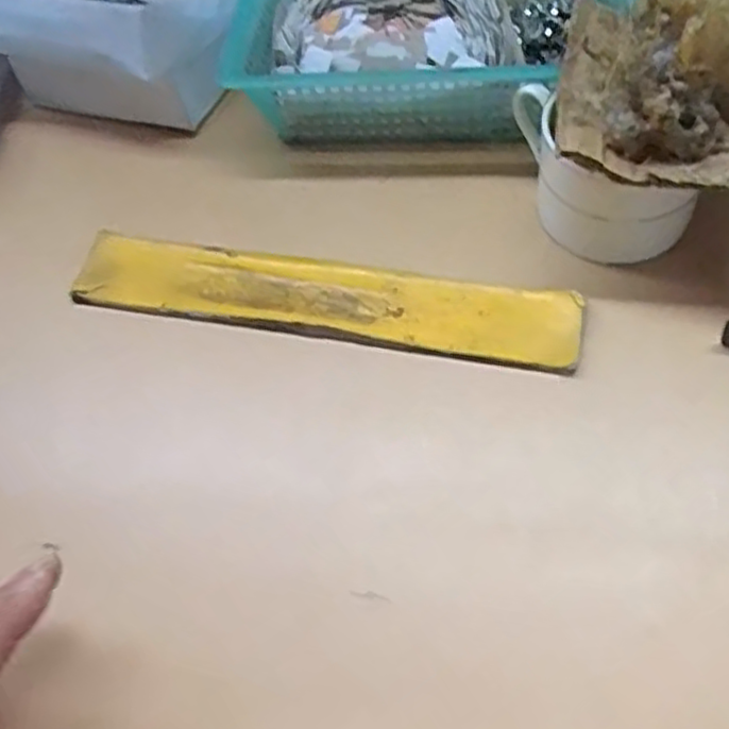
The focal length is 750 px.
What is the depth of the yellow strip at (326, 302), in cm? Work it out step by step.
Opposite edges: (79, 270), (582, 334)
Real span: about 27.4 cm
Span in pixels = sqrt((582 - 79)^2 + (334 - 270)^2) = 507 px
Distance from the camera = focal length * real span / span in pixels = 750 * 27.4 / 507 = 40.5 cm
